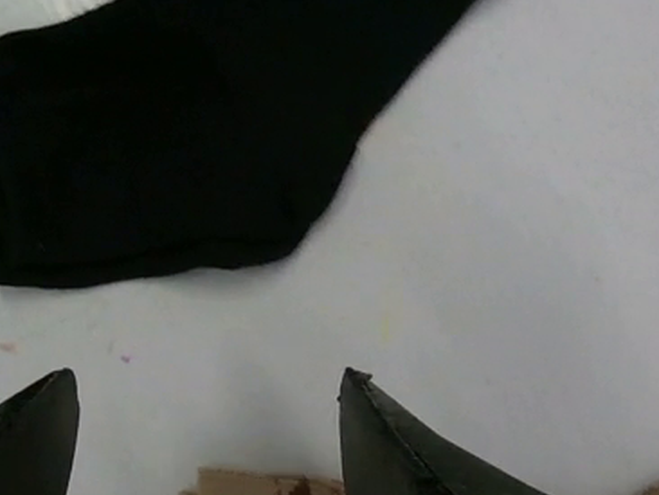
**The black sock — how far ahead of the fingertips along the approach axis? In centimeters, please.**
11

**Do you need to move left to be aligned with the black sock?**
yes

